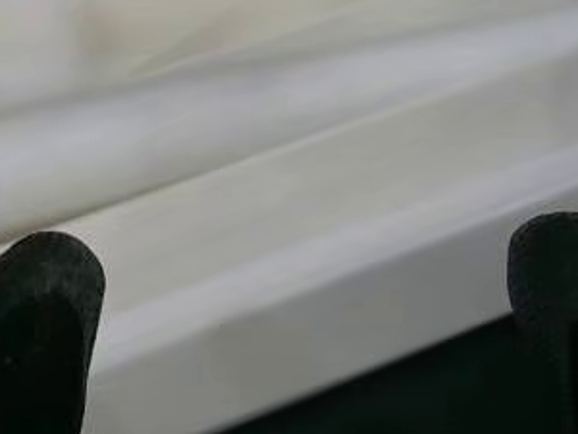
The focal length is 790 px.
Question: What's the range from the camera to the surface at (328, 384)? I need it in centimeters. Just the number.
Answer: 20.5

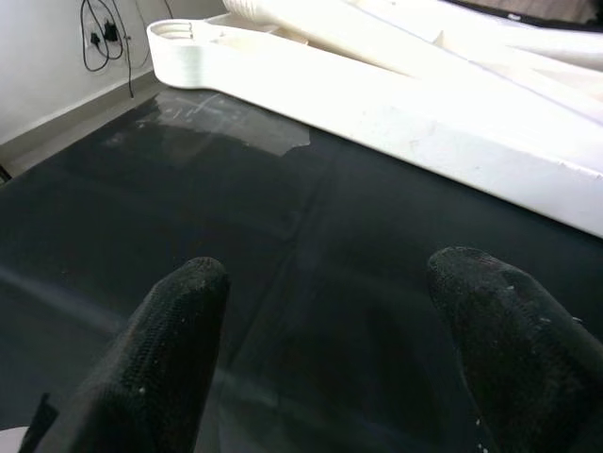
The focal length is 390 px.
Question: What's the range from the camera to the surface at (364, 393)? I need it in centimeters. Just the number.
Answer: 16.0

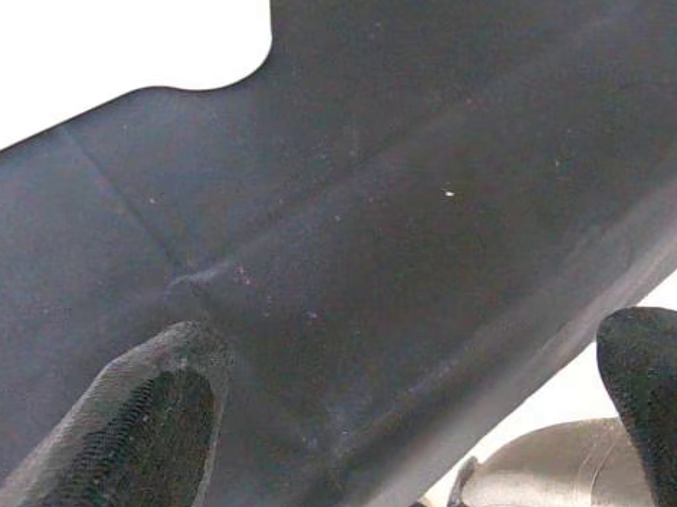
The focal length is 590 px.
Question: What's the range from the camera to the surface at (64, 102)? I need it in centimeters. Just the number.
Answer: 26.1

